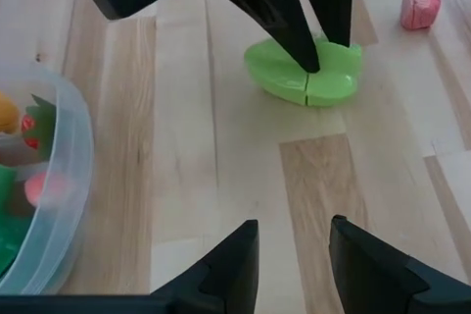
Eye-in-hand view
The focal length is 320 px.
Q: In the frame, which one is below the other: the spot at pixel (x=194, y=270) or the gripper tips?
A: The spot at pixel (x=194, y=270)
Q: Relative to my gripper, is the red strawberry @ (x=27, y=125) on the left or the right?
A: Left
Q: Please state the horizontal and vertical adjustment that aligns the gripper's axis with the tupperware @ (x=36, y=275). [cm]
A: Left 11.8 cm / down 4.0 cm
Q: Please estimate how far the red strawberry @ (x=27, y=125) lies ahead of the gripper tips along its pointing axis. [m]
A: Approximately 0.097 m
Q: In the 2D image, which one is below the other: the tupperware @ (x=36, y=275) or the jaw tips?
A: The tupperware @ (x=36, y=275)
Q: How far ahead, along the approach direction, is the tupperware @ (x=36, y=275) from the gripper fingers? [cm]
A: Approximately 2.8 cm
